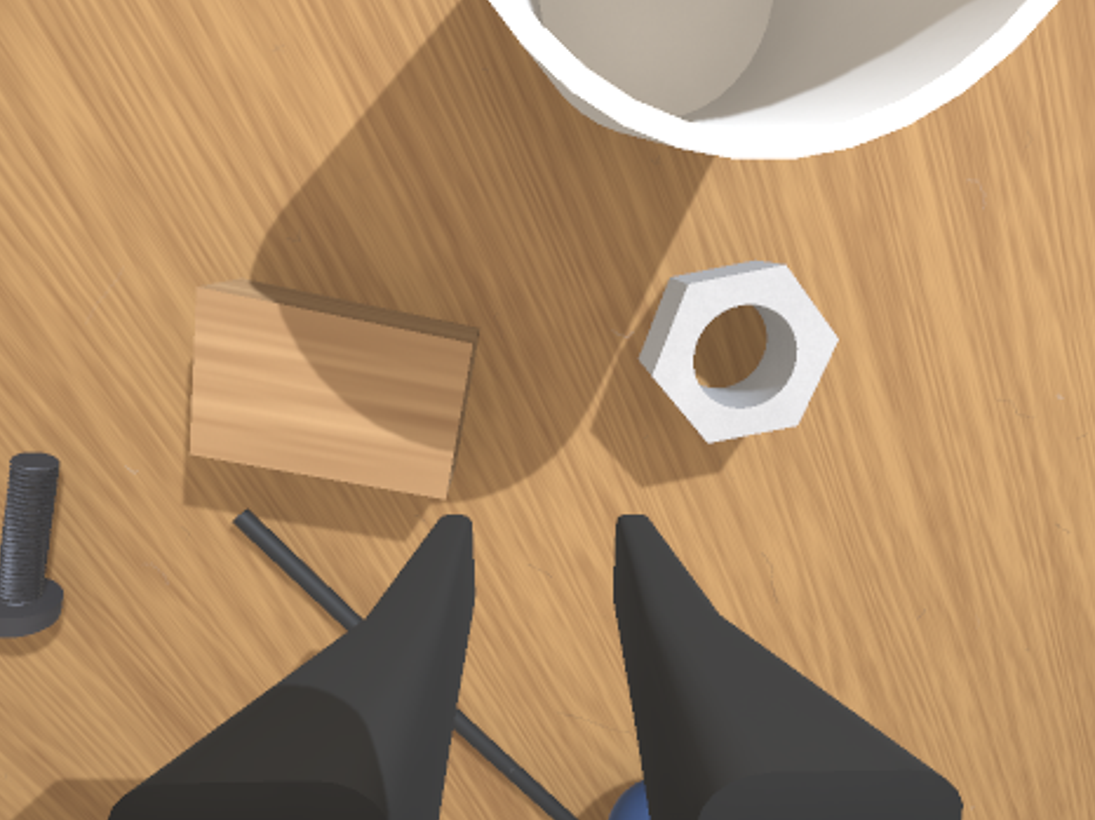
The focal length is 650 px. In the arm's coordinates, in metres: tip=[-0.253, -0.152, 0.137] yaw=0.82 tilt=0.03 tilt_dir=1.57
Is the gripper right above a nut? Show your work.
Nut: at (776, 370)
Where the gripper would land: (538, 424)
Gap right in the image ≈ 0.059 m
Gap up in the image ≈ 0.017 m
Image right, in the arm's axes = (cos(yaw), sin(yaw)) = (cos(0.82), sin(0.82)) = (0.682, 0.731)
Image up, in the arm's axes = (-sin(yaw), cos(yaw)) = (-0.731, 0.682)
Move = gap right × image right + gap up × image up = 0.059 × (0.682, 0.731) + 0.017 × (-0.731, 0.682) = (0.028, 0.055) m
New position = tip + move = (-0.253, -0.152) + (0.028, 0.055) = (-0.225, -0.097) m
Distance to move = √(0.028² + 0.055²) = 0.062 m
Lined up (within 0.02 m)? 0.062 ≥ 0.02, so no
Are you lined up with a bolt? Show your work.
Bolt: at (22, 555)
Where the gripper would land: (538, 424)
Gap right in the image ≈ -0.133 m
Gap up in the image ≈ -0.029 m
Image right, in the arm's axes = (cos(yaw), sin(yaw)) = (cos(0.82), sin(0.82)) = (0.682, 0.731)
Image up, in the arm's axes = (-sin(yaw), cos(yaw)) = (-0.731, 0.682)
Move = gap right × image right + gap up × image up = -0.133 × (0.682, 0.731) + (-0.029) × (-0.731, 0.682) = (-0.070, -0.117) m
New position = tip + move = (-0.253, -0.152) + (-0.070, -0.117) = (-0.323, -0.269) m
Distance to move = √((-0.070)² + (-0.117)²) = 0.136 m
Lined up (within 0.02 m)? 0.136 ≥ 0.02, so no
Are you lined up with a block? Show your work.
Block: at (330, 386)
Where the gripper would land: (538, 424)
Gap right in the image ≈ -0.048 m
Gap up in the image ≈ 0.016 m
Image right, in the arm's axes = (cos(yaw), sin(yaw)) = (cos(0.82), sin(0.82)) = (0.682, 0.731)
Image up, in the arm's axes = (-sin(yaw), cos(yaw)) = (-0.731, 0.682)
Move = gap right × image right + gap up × image up = -0.048 × (0.682, 0.731) + 0.016 × (-0.731, 0.682) = (-0.044, -0.024) m
New position = tip + move = (-0.253, -0.152) + (-0.044, -0.024) = (-0.297, -0.176) m
Distance to move = √((-0.044)² + (-0.024)²) = 0.050 m
Lined up (within 0.02 m)? 0.050 ≥ 0.02, so no
